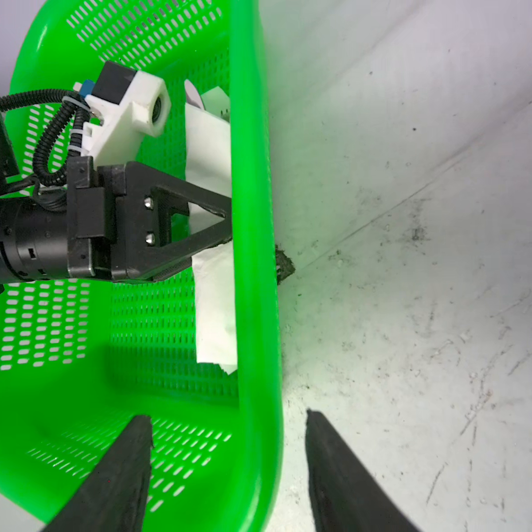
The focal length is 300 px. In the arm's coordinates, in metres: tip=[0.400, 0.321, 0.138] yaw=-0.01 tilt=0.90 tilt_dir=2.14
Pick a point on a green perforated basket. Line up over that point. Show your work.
Green perforated basket: at (85, 351)
Where the gripper would land: (262, 409)
Gap right in the image ≈ -0.213 m
Gap up in the image ≈ 0.014 m
Image right, in the arm's axes = (cos(yaw), sin(yaw)) = (cos(-0.01), sin(-0.01)) = (1.000, -0.010)
Image up, in the arm's axes = (-sin(yaw), cos(yaw)) = (0.010, 1.000)
Move = gap right * image right + gap up * image up = -0.213 * (1.000, -0.010) + 0.014 * (0.010, 1.000) = (-0.213, 0.016) m
Goal = tip + move = (0.400, 0.321) + (-0.213, 0.016) = (0.187, 0.337) m
Length of the move = sqrt((-0.213)^2 + 0.016^2) = 0.214 m
Lined up before moving (within 0.02 m)? 0.214 >= 0.02, so no
